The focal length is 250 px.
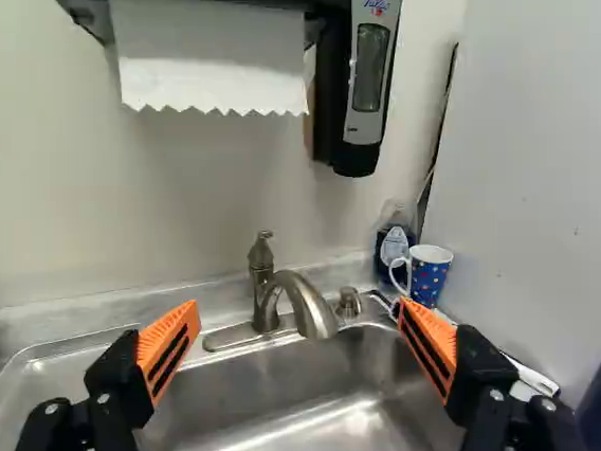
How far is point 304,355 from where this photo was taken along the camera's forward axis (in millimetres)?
518

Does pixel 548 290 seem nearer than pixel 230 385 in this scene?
Yes

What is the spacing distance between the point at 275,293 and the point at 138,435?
12.81 inches

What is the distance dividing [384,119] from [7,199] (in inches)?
25.67

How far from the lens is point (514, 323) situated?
443 mm

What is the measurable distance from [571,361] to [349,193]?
482mm

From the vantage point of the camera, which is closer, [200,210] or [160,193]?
[160,193]

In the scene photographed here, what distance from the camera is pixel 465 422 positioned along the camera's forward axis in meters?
0.105

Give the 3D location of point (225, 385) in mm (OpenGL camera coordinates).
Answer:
(-148, -318, -472)

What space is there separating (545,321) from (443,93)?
0.507m

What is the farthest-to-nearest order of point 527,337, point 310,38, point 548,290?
point 527,337, point 548,290, point 310,38

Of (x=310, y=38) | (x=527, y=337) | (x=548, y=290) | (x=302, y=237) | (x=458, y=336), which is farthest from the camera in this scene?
(x=302, y=237)

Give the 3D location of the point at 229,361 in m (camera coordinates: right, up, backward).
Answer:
(-0.139, -0.264, -0.467)

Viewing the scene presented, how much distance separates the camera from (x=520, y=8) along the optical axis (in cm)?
41.9

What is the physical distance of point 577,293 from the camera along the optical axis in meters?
0.359

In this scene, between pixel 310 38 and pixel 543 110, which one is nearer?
pixel 310 38

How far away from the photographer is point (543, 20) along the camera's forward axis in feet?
1.274

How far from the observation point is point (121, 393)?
3.94 inches

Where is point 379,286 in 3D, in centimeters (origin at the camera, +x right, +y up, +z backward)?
(21.3, -16.6, -67.6)

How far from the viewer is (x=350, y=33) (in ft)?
1.370

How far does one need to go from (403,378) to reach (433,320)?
474 mm

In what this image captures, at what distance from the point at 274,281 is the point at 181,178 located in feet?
0.887

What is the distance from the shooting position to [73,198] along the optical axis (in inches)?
16.74
